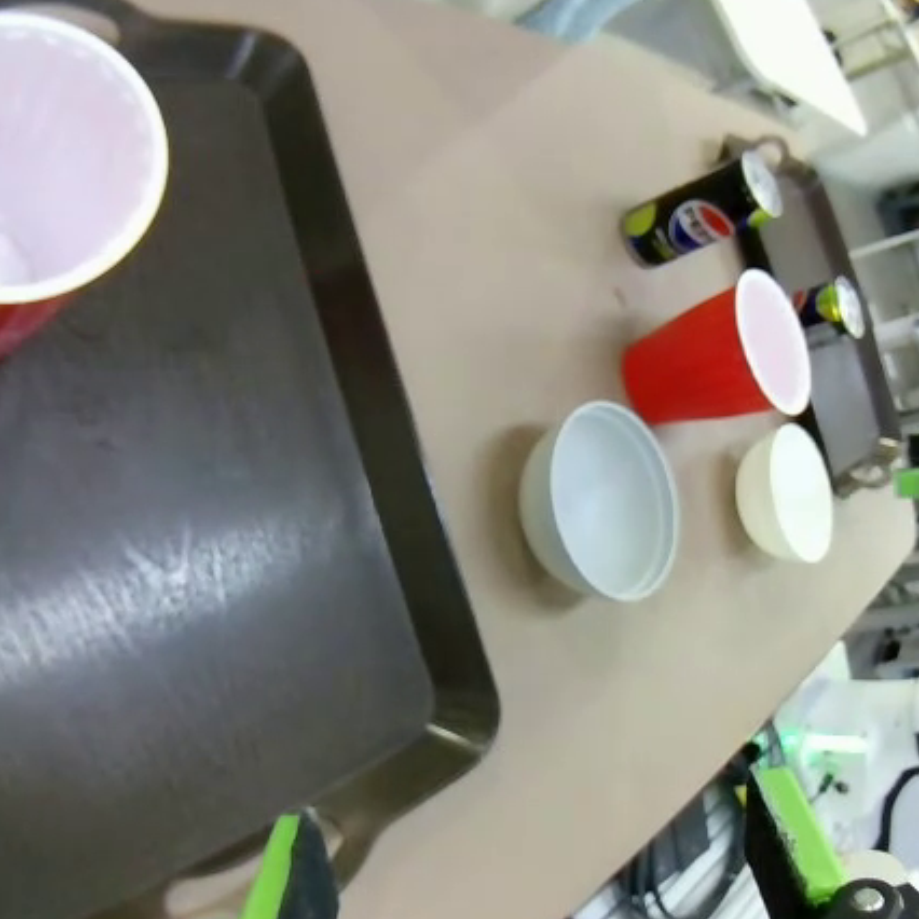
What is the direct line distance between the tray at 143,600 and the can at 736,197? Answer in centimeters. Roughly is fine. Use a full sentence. From the tray at 143,600 to the can at 736,197 it is 46 cm.
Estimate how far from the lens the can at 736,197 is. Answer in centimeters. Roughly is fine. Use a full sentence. The camera is separated from the can at 736,197 by 51 cm.
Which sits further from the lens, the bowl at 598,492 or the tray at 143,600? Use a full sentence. Of the tray at 143,600 and the bowl at 598,492, the more remote from the camera is the bowl.
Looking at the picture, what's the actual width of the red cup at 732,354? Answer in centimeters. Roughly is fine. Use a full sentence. The red cup at 732,354 has a width of 8 cm.
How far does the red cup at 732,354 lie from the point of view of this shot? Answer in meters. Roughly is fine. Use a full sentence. The distance from the camera to the red cup at 732,354 is 0.45 m.
